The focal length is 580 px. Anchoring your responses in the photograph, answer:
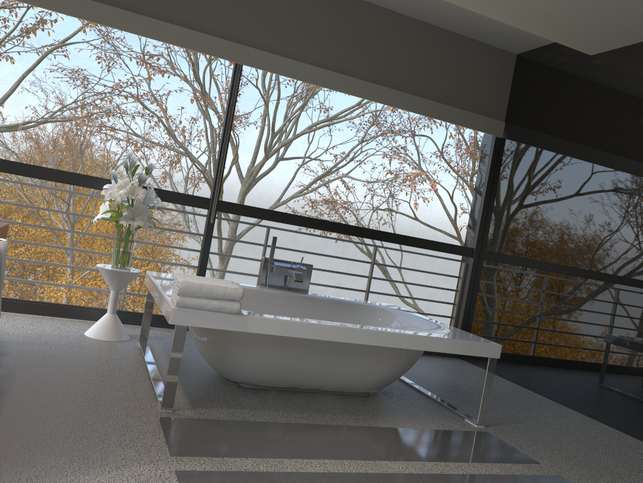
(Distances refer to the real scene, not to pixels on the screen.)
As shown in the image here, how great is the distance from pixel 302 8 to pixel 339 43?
0.42 m

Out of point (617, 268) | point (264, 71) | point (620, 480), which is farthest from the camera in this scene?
point (264, 71)

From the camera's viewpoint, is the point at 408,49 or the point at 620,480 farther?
the point at 408,49

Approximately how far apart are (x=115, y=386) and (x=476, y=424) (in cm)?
206

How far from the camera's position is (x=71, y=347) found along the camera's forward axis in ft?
11.8

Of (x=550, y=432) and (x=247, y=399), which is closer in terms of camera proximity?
(x=247, y=399)

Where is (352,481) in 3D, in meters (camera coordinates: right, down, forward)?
(0.13, 0.97, 2.38)

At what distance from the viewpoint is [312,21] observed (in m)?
4.84

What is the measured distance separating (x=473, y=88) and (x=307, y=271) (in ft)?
8.26

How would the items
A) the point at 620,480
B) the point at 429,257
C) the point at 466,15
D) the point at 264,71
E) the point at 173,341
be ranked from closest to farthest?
1. the point at 173,341
2. the point at 620,480
3. the point at 466,15
4. the point at 429,257
5. the point at 264,71

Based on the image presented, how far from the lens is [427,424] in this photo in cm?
335

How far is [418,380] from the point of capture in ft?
14.5

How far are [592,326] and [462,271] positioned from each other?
212 inches

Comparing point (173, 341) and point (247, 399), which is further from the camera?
point (247, 399)

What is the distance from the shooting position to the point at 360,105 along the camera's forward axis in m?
18.6

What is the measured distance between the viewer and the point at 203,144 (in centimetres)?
632

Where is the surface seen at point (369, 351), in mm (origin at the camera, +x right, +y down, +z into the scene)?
(280, 640, 3406)

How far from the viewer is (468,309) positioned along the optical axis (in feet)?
18.6

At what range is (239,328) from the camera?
287 centimetres

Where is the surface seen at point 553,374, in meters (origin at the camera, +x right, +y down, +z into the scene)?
(1.82, 1.05, 4.60)

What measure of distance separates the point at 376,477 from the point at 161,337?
2334 mm

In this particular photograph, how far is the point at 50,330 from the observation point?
3900mm

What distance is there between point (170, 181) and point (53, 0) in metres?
16.4
